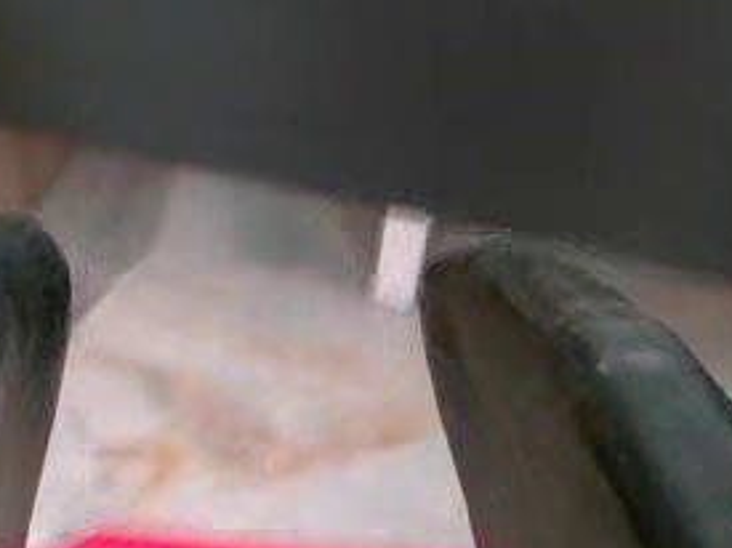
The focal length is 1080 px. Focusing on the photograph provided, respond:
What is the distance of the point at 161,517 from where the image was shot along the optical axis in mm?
869

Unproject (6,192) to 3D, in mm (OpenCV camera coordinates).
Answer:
(-329, -75, 947)

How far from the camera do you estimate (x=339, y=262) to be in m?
1.060

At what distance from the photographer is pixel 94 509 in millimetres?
867

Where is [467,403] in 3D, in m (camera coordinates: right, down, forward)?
(0.008, 0.011, 0.096)

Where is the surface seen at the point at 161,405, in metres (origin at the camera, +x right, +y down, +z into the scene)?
(-0.181, 0.113, 0.936)

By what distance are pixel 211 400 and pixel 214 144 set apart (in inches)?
10.35

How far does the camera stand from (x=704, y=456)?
6.7cm

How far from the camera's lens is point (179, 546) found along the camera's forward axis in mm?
387

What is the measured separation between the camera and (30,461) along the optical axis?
0.084 meters

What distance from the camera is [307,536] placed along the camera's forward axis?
0.875 meters

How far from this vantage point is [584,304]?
8.0 cm

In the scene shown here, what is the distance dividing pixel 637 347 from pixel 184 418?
2.895ft

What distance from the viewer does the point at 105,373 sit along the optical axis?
0.951m

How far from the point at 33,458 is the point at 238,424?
859mm

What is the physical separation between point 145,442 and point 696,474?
881 mm

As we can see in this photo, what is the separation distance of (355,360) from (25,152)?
359 millimetres

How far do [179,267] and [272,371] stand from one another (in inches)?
5.86
